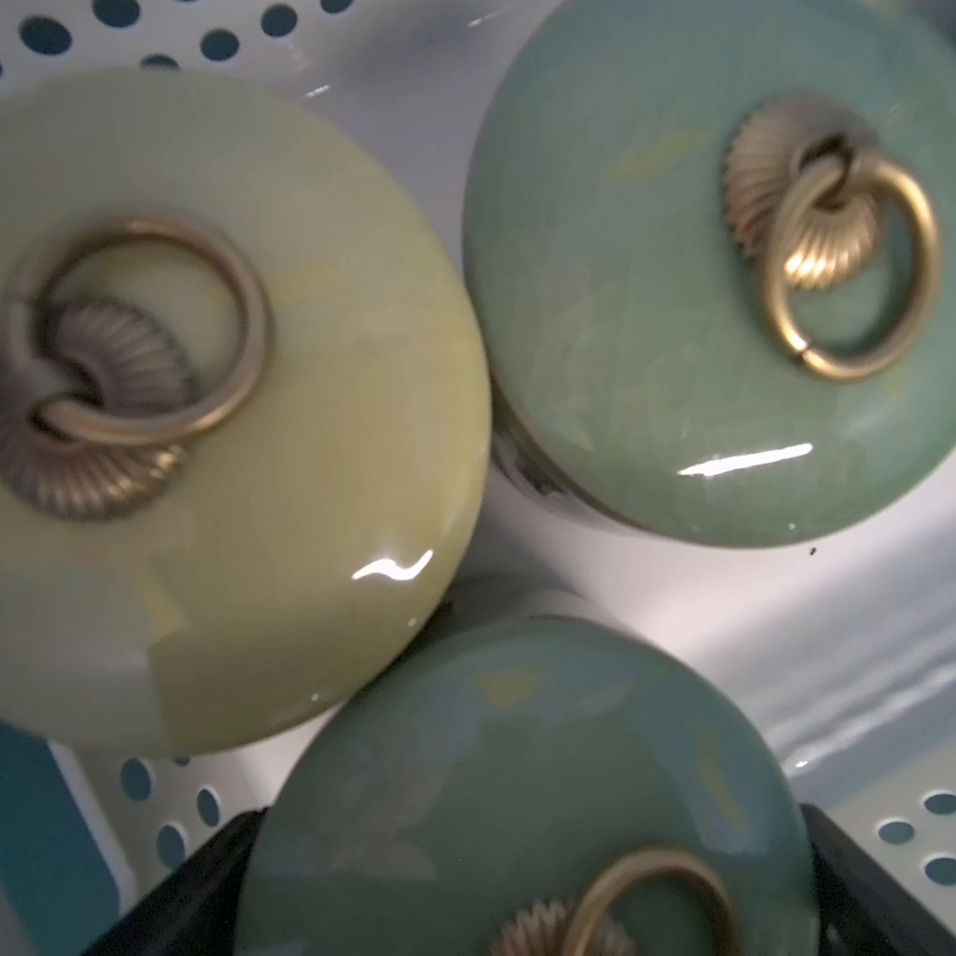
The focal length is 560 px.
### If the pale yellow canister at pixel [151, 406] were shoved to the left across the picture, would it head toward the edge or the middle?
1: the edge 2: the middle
1

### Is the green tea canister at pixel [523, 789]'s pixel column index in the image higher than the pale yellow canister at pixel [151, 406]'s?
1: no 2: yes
2

